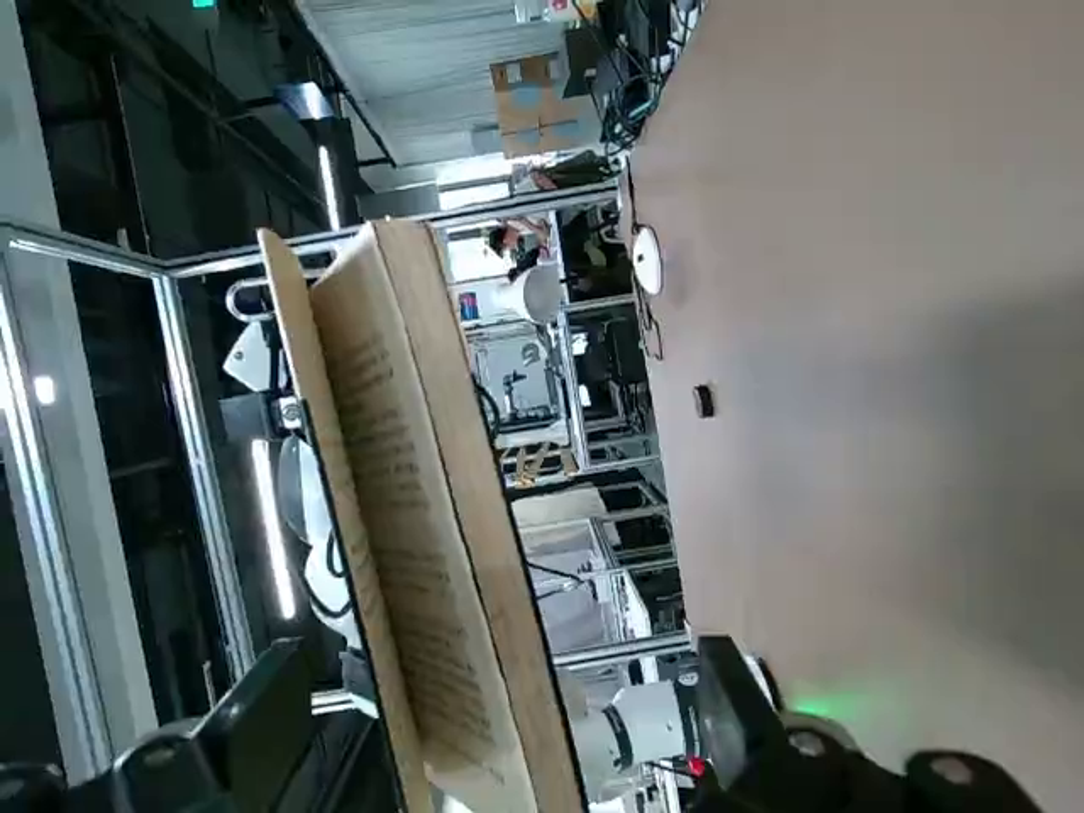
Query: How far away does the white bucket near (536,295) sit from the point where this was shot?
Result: 1.236 m
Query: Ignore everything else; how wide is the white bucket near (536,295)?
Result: 0.124 m
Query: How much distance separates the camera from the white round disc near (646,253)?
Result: 1.321 m
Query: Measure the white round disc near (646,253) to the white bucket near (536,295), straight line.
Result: 0.257 m
